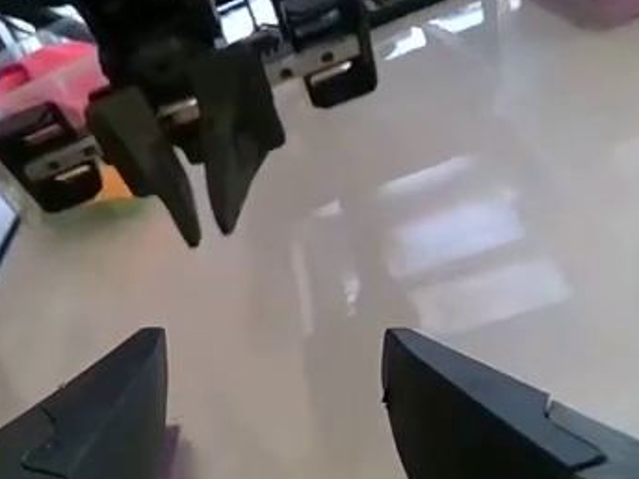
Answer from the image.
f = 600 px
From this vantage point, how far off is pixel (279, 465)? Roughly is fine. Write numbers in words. Thirty centimetres
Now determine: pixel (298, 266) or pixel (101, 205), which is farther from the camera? Pixel (101, 205)
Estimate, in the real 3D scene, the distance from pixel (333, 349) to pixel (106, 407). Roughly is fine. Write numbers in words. Twenty-eight centimetres
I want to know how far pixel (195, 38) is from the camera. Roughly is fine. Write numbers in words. Twenty-seven centimetres
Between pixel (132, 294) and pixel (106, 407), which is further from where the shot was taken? Pixel (132, 294)
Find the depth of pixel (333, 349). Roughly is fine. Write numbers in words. Thirty-five centimetres
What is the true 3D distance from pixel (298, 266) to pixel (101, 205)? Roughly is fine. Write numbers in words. Twenty-five centimetres
